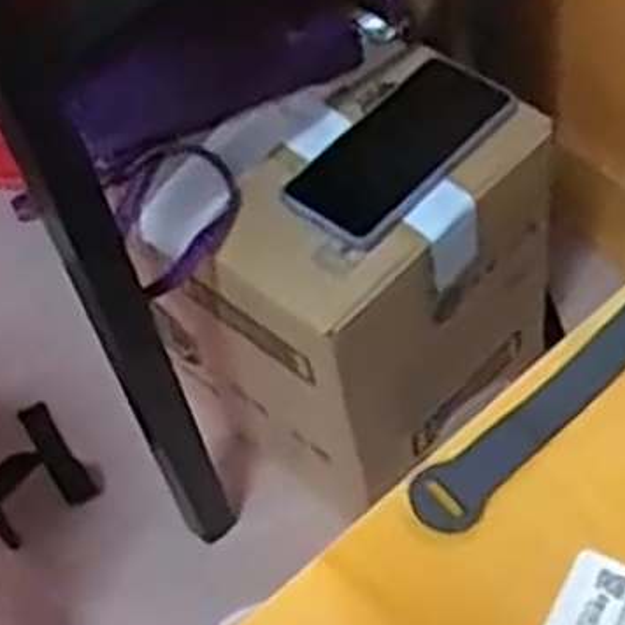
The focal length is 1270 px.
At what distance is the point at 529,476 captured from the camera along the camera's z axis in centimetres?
48.7

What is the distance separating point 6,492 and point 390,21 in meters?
0.488

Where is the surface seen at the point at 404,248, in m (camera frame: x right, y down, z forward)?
(0.061, -0.041, 0.831)

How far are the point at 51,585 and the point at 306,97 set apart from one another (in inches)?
17.79

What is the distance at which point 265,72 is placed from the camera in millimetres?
904

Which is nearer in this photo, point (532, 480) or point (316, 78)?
point (532, 480)

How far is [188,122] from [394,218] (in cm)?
16.2

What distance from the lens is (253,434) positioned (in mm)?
1078

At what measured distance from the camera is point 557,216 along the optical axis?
99.5cm

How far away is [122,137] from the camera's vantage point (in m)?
0.870

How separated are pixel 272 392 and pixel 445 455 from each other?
0.547 m

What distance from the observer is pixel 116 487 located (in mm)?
1099

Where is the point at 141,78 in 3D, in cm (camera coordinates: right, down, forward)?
(-10.5, -14.6, 83.1)

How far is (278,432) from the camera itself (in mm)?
1076

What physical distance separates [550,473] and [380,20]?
526 mm

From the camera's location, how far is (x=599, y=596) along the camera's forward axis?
452 mm

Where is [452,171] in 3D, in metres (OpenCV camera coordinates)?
(0.096, -0.096, 0.874)

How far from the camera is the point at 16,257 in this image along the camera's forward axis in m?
1.380

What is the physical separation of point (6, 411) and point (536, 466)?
76.0cm
